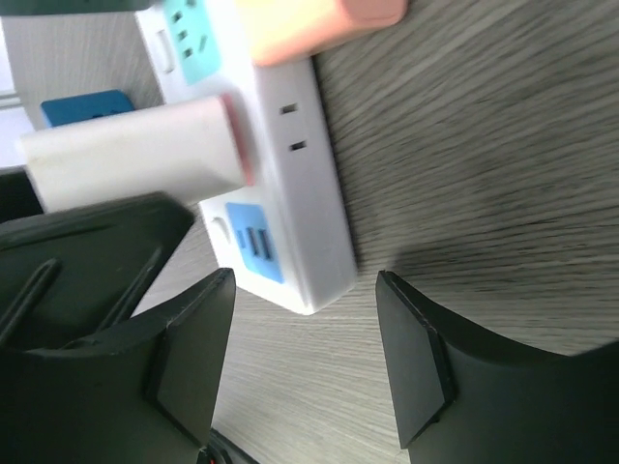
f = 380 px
The z-distance from the camera to the spot at pixel x=305, y=441 is 29.8 cm.
In camera coordinates, the spot at pixel x=374, y=23 has a depth of 9.9 cm.
Along the camera's viewing axis, the spot at pixel x=399, y=417 is 11.0 cm out.
Relative to the camera, the spot at pixel x=595, y=245 sits at a depth of 9.3 cm.
The camera sees the spot at pixel x=252, y=156 at a depth of 13.4 cm.
Looking through the camera, the spot at pixel x=443, y=64 is about 10.4 cm away.
